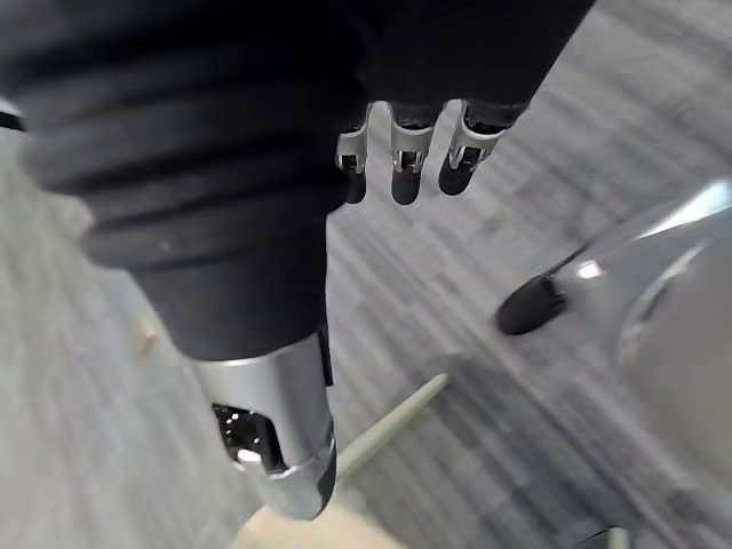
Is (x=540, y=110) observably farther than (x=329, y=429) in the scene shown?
Yes

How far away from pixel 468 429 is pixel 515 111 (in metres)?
0.622

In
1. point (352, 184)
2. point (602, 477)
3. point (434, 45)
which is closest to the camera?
point (434, 45)

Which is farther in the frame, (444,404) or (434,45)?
(444,404)

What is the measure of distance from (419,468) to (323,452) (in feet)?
2.243

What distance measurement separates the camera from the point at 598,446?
52.9cm

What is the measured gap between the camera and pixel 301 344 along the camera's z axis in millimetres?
63

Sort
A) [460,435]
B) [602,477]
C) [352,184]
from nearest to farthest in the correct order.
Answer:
1. [352,184]
2. [602,477]
3. [460,435]

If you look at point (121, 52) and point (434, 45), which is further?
point (434, 45)

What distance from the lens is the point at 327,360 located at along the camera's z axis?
0.073m

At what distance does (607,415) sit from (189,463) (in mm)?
1079

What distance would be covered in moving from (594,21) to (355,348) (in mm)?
703

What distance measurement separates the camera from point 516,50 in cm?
6.8

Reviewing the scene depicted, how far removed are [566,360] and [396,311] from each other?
0.986 feet

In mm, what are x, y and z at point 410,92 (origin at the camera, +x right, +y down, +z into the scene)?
(11, -40, 71)

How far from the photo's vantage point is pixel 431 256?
66.3 cm

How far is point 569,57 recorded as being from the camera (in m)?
0.565

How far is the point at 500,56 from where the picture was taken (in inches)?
2.70

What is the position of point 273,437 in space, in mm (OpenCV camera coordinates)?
(-16, 30, 68)

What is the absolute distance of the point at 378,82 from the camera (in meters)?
0.063

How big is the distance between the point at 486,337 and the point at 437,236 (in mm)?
207

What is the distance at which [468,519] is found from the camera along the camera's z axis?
623 millimetres

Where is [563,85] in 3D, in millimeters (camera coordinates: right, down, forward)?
(341, -329, 567)
